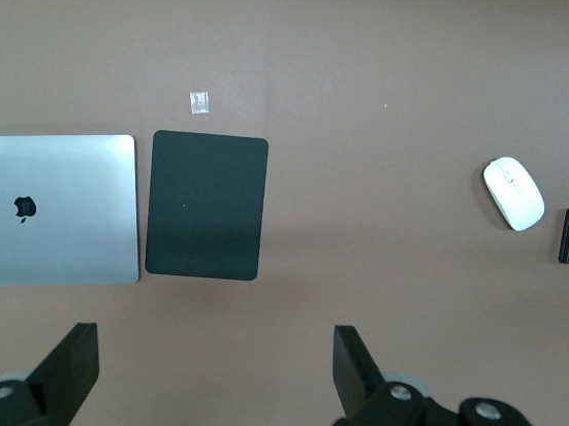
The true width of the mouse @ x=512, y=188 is 2.5 in.
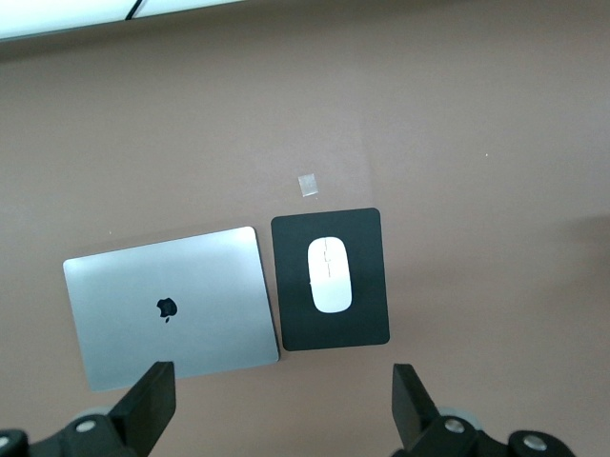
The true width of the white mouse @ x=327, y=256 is 2.2 in.
